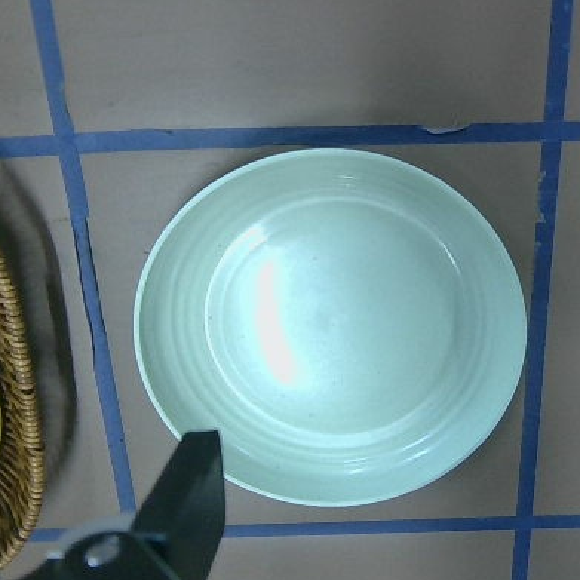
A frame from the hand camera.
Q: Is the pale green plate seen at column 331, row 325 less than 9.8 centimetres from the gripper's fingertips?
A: no
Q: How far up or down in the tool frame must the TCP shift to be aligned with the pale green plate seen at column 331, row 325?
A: 3.0 centimetres down
